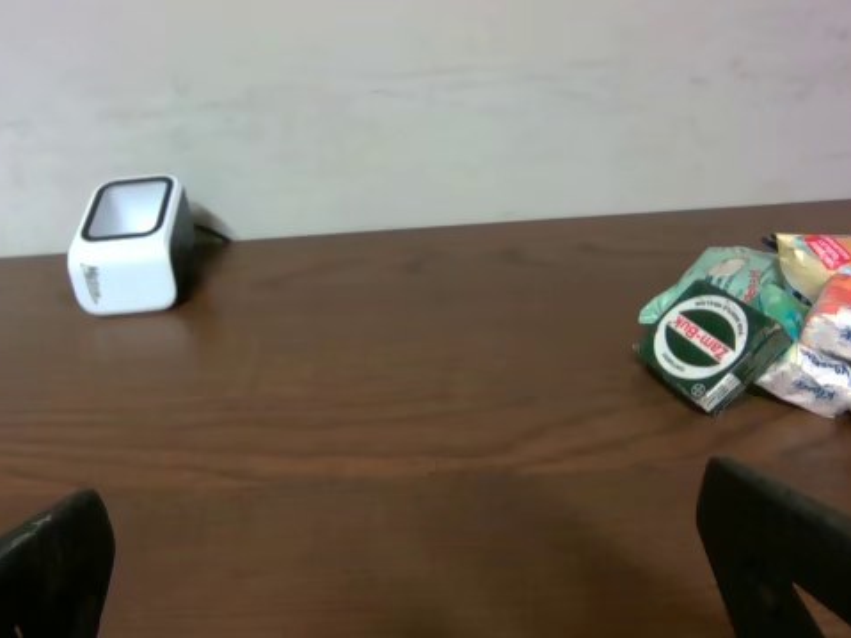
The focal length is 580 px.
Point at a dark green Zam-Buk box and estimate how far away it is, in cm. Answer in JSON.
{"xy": [715, 342], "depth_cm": 33.7}
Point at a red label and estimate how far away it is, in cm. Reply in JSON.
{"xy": [825, 246], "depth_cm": 37.6}
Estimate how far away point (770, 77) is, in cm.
52.6
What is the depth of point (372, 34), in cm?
51.6
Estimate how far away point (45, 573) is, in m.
0.077
